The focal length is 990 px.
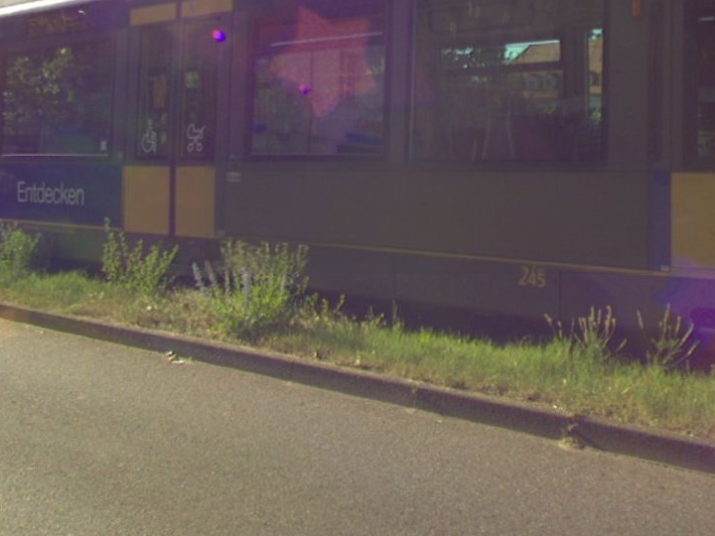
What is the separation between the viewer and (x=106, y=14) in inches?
377

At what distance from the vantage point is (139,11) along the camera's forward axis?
920 cm

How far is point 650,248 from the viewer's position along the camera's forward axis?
601 centimetres

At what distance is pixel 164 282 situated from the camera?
30.4 feet

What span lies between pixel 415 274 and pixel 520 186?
3.49ft

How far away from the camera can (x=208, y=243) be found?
866cm

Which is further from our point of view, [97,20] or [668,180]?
[97,20]

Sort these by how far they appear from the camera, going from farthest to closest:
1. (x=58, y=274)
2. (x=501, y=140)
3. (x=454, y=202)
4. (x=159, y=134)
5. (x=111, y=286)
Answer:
(x=58, y=274), (x=111, y=286), (x=159, y=134), (x=501, y=140), (x=454, y=202)

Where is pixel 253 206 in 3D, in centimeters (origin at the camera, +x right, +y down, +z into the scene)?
(-85, -50, 822)

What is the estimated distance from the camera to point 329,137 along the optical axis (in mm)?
7687

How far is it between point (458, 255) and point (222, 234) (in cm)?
252

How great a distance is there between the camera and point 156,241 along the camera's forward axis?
30.0ft

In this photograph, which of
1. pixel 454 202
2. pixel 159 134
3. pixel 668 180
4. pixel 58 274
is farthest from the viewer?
pixel 58 274

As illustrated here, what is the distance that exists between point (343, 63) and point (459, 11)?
7.87 ft

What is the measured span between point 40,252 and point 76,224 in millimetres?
624

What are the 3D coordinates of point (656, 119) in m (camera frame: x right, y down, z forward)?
(1.83, -0.88, 5.93)

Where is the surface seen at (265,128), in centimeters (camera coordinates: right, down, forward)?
(-76, -113, 822)

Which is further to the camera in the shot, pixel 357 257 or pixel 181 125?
pixel 181 125

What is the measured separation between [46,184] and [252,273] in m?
3.33

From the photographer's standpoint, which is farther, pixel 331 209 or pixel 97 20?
pixel 97 20

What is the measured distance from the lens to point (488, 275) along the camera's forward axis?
6.63 m

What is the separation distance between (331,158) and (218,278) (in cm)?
174

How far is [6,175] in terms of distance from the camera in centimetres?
1098
